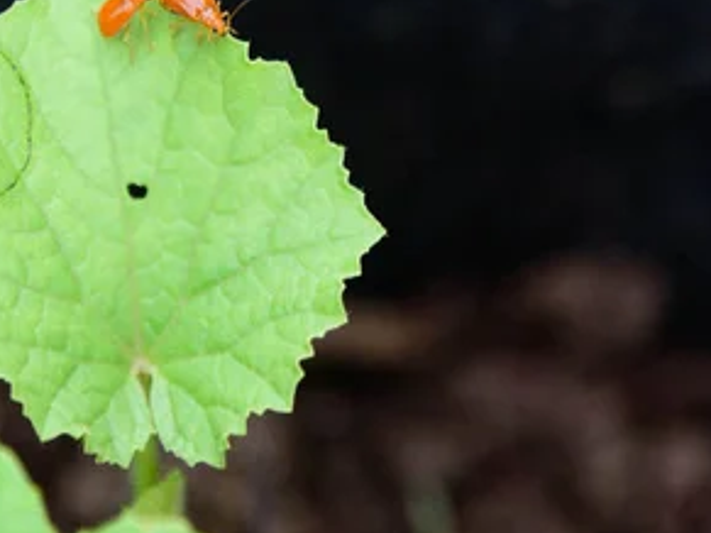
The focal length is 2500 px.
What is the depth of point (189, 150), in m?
0.214
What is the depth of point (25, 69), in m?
0.214
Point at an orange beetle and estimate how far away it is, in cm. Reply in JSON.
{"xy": [194, 3], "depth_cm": 21.7}
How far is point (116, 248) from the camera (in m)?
0.216
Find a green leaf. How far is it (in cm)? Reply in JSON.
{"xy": [138, 226], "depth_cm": 21.5}
